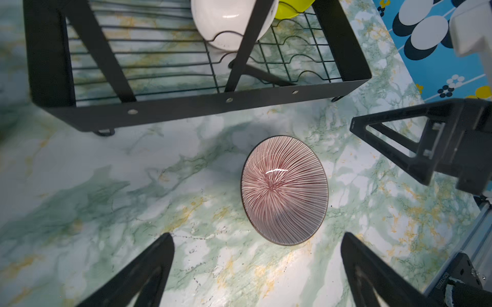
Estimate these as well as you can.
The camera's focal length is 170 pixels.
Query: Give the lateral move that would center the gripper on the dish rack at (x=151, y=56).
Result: Left by 145mm
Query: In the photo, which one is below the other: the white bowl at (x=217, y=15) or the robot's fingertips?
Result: The robot's fingertips
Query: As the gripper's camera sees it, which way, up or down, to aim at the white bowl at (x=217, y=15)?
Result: Up
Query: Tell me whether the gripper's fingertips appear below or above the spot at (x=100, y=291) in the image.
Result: Above
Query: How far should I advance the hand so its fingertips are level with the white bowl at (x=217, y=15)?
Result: 251mm
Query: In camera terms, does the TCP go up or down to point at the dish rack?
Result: Up
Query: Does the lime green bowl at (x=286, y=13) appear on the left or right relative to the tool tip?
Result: Right
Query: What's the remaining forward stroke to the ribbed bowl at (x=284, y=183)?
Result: 139mm
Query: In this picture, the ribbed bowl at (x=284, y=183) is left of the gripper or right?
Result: Right
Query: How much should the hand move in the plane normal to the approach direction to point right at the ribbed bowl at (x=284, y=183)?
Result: Right by 45mm and down by 73mm
